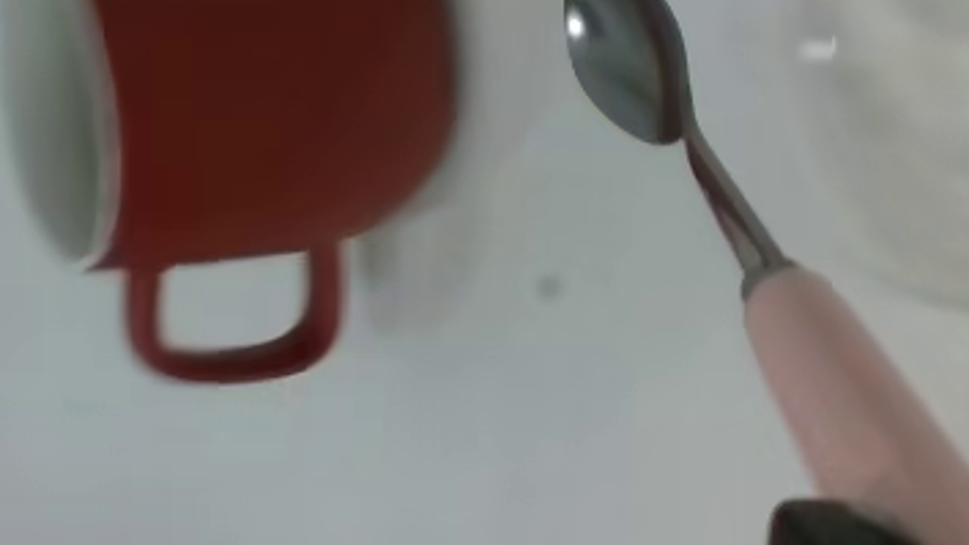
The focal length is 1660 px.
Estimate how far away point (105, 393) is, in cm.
65.6
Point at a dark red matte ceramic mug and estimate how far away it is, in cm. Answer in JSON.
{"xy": [231, 58], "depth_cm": 34.9}
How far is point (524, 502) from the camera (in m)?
0.393
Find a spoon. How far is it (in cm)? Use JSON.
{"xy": [869, 439], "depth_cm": 12.7}
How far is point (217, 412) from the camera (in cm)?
55.3
